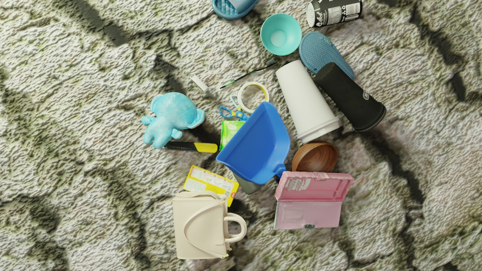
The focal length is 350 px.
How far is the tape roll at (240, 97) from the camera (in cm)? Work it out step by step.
Opposite edges: (239, 104), (265, 86)
Actual size across the line of sight: about 9.5 cm
Apparent size = sqrt((265 - 239)^2 + (104 - 86)^2) = 32 px
Depth = focal length * actual size / apparent size = 350 * 9.5 / 32 = 103.9 cm
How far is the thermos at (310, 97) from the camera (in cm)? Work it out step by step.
Opposite edges: (286, 63), (321, 136)
Actual size across the line of sight: about 23.1 cm
Apparent size = sqrt((321 - 286)^2 + (136 - 63)^2) = 81 px
Depth = focal length * actual size / apparent size = 350 * 23.1 / 81 = 99.8 cm
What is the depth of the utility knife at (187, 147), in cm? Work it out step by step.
Opposite edges: (165, 145), (217, 148)
Actual size across the line of sight: about 15.6 cm
Apparent size = sqrt((217 - 165)^2 + (148 - 145)^2) = 52 px
Depth = focal length * actual size / apparent size = 350 * 15.6 / 52 = 105.0 cm
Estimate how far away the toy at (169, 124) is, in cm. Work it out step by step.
Opposite edges: (141, 120), (204, 120)
Actual size across the line of sight: about 17.9 cm
Apparent size = 204 - 141 = 63 px
Depth = focal length * actual size / apparent size = 350 * 17.9 / 63 = 99.4 cm
